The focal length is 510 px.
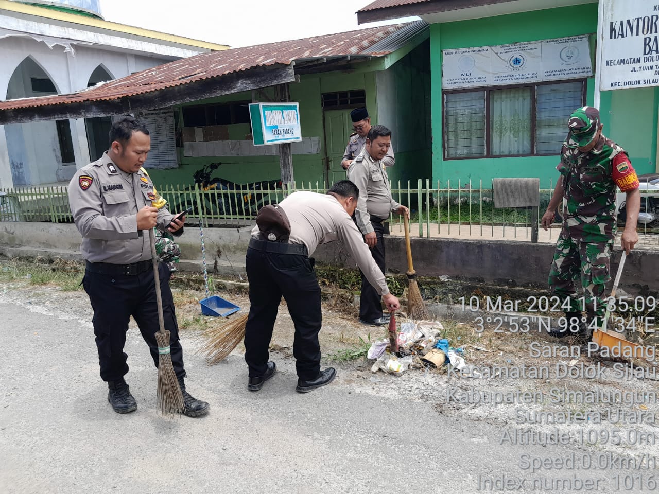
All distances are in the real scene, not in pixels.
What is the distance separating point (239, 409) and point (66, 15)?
12.6m

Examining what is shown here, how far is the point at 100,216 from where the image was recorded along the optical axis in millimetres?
3000

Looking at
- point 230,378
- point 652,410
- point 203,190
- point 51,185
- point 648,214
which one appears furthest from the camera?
point 51,185

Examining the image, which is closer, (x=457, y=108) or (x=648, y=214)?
(x=648, y=214)

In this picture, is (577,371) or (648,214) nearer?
(577,371)

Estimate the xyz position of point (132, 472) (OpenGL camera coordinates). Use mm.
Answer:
(-1099, -1260, -2824)

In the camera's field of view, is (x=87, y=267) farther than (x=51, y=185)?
No

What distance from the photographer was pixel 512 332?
473cm

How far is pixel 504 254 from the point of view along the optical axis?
207 inches

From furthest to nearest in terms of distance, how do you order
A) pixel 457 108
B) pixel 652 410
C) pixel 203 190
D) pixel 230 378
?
1. pixel 457 108
2. pixel 203 190
3. pixel 230 378
4. pixel 652 410

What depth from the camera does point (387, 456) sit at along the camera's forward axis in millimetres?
2857

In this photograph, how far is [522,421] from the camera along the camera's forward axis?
10.4 feet

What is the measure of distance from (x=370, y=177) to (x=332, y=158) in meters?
5.24

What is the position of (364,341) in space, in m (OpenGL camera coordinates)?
(0.31, -0.84, -4.48)

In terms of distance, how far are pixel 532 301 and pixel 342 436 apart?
2.88 meters

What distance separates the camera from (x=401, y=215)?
5168 mm

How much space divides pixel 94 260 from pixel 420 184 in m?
3.38

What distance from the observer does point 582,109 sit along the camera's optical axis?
3695 millimetres

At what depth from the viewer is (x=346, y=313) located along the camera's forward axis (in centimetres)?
542

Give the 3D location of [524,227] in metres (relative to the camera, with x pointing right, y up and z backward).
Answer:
(2.46, 0.25, -6.36)

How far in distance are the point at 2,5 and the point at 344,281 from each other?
10.3 m

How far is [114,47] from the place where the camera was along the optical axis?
13.2m

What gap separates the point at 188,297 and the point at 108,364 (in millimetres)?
2897
